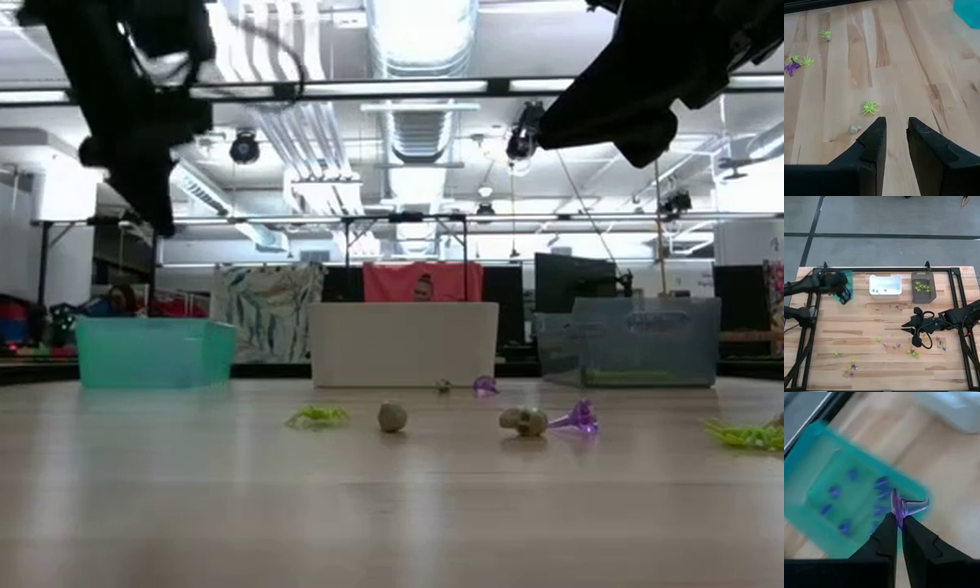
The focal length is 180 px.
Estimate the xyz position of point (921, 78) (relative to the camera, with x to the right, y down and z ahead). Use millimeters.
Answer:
(73, -36, 332)

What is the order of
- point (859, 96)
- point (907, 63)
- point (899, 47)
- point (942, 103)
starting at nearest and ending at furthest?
1. point (942, 103)
2. point (859, 96)
3. point (907, 63)
4. point (899, 47)

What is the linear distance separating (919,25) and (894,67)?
15.4 cm

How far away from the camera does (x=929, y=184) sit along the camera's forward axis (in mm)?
74

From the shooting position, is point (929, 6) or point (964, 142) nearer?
point (964, 142)

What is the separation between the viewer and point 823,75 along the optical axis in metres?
0.359

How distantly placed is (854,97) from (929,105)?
5.02 inches

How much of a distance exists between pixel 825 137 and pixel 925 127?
0.221m

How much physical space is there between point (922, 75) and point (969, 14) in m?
0.200

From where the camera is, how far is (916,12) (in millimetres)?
469

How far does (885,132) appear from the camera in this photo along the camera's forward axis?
88 millimetres

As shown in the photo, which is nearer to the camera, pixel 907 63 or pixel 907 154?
pixel 907 154

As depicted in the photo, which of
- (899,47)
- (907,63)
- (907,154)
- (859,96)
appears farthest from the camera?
(899,47)

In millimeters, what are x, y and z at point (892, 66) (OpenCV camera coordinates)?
(21, -62, 357)

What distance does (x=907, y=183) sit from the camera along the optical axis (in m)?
0.230

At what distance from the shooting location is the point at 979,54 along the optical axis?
356mm

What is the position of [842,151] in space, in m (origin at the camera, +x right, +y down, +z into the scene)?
(-0.057, 0.077, 0.263)

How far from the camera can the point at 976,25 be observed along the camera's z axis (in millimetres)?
399

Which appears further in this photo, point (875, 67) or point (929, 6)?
point (929, 6)

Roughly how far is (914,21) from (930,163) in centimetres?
43.4

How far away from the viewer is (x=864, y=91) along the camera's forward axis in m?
0.326

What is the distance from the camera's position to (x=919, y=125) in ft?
0.305

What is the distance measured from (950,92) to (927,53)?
10.6cm
